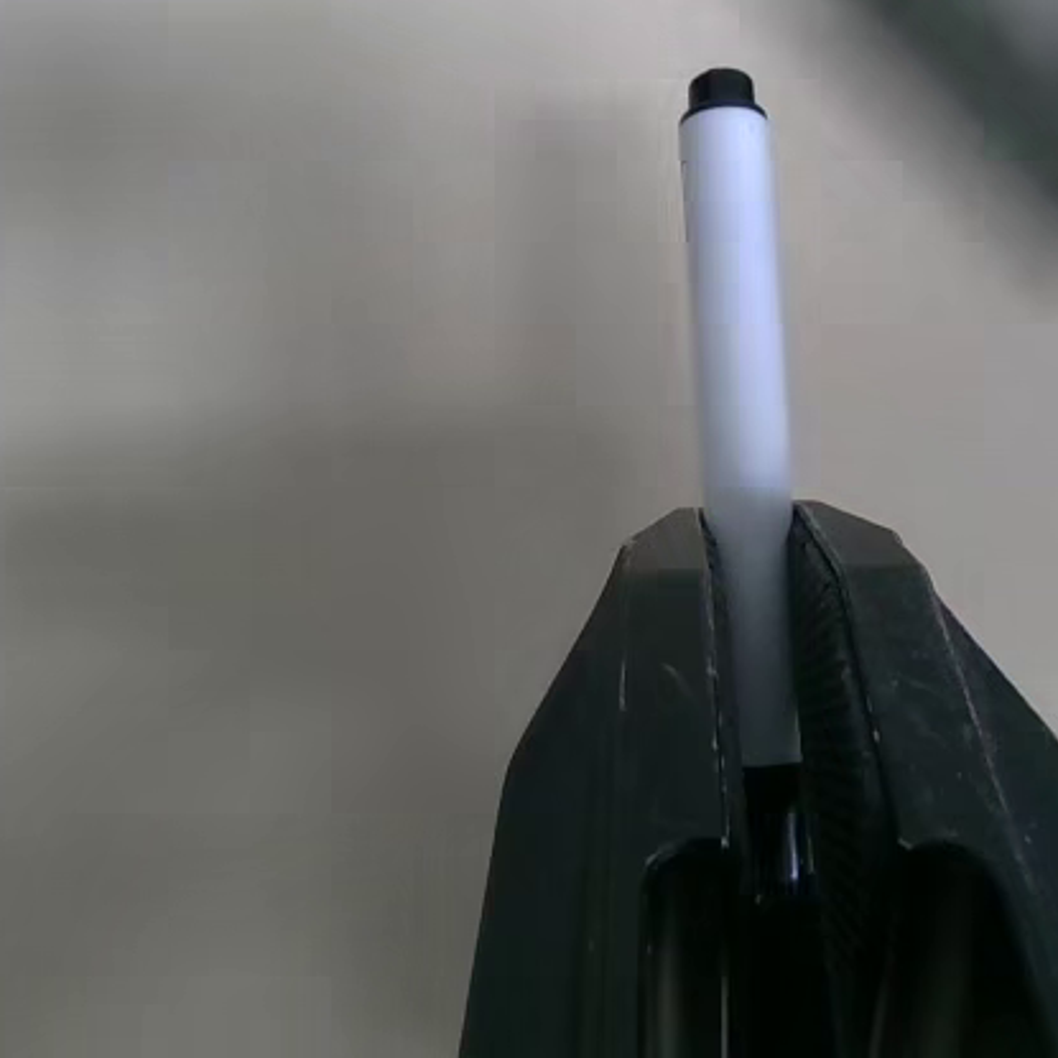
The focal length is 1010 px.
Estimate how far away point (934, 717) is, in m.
0.064
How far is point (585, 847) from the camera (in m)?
0.059
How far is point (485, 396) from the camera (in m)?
0.125
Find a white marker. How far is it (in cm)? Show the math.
Position in the image: (735, 396)
Endpoints: (721, 69), (765, 764)
Size in the image = sqrt((765 - 721)^2 + (764 - 69)^2) = 696 px
Physical size: about 6.4 cm
Distance from the camera = focal length * physical size / size in the image = 1010 * 6.4 / 696 = 9.3 cm
